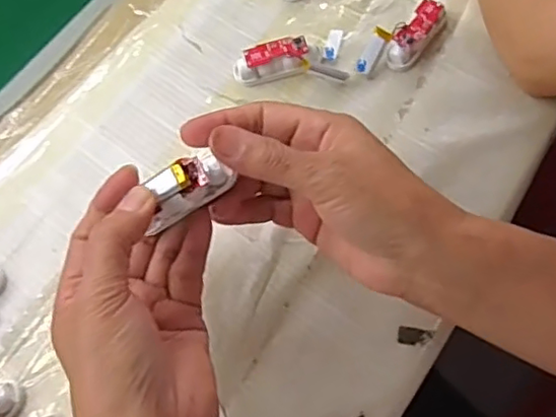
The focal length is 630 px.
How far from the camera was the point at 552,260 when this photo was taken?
0.977 feet

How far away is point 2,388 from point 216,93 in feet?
0.722

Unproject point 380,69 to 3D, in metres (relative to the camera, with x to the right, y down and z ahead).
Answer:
(0.073, -0.100, 0.434)

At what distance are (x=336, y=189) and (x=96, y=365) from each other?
4.94 inches

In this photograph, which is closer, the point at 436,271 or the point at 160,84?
the point at 436,271

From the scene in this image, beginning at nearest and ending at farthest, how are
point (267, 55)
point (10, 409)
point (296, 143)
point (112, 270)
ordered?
point (112, 270) → point (296, 143) → point (10, 409) → point (267, 55)

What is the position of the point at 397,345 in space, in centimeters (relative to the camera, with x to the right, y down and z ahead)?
(7.0, 7.7, 37.4)

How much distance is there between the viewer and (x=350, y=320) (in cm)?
38.0

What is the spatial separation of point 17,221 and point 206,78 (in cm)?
15.6

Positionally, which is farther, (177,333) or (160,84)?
(160,84)

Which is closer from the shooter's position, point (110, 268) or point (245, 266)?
point (110, 268)

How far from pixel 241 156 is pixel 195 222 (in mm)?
53

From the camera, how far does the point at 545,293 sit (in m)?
0.301

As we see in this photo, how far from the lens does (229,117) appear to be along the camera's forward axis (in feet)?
1.080

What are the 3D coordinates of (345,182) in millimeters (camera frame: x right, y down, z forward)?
(31, -13, 290)

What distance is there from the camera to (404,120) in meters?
0.421

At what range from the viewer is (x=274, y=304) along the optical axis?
0.389 m

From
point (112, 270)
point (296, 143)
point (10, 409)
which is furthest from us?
point (10, 409)

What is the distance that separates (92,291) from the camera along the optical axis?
281mm

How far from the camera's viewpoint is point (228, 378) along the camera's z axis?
0.375m

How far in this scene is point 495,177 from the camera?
406 mm

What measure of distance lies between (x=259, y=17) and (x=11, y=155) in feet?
0.655
